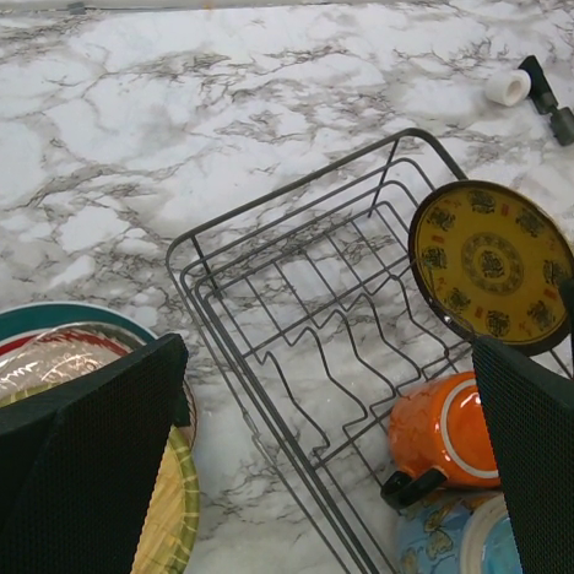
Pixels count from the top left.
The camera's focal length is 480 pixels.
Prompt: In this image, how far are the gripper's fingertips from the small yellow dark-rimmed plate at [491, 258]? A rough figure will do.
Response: 264 mm

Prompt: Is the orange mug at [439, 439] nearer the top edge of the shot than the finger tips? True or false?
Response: false

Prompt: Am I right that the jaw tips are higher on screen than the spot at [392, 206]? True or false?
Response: false

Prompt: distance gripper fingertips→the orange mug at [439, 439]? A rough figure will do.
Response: 218 mm

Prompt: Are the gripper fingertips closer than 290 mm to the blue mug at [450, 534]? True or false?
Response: true

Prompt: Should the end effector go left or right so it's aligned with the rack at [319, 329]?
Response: left

